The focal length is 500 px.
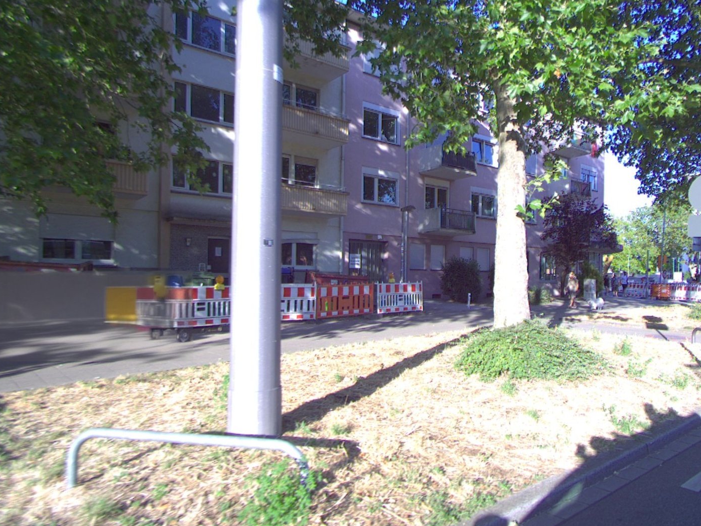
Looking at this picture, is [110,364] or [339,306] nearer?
[110,364]

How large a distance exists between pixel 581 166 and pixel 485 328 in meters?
28.9

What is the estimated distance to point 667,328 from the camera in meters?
12.5

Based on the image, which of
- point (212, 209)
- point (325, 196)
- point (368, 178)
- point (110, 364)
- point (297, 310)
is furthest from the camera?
point (368, 178)

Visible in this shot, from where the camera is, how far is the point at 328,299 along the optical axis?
16690mm

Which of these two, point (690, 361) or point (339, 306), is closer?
point (690, 361)

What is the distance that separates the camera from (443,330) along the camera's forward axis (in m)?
11.3

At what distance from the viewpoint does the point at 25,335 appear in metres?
10.3

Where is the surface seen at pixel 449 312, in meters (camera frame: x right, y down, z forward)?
(3.42, 1.65, 16.94)

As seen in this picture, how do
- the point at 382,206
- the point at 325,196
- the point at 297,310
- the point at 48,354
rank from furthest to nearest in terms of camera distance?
the point at 382,206, the point at 325,196, the point at 297,310, the point at 48,354

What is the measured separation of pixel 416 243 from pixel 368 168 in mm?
4299

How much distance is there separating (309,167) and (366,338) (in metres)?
13.9

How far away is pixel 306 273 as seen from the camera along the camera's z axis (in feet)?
62.0

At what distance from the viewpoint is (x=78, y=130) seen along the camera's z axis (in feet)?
24.4

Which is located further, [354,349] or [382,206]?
[382,206]

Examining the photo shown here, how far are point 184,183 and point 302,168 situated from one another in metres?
7.39

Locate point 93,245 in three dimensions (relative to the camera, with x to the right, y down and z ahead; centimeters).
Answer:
(-808, -53, 1642)

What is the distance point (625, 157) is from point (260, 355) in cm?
1750

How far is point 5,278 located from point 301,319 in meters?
6.88

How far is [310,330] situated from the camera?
1232cm

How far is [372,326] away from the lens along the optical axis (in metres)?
12.8

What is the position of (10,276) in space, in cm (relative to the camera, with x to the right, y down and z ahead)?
(-670, 26, 1041)

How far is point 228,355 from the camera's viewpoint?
893cm
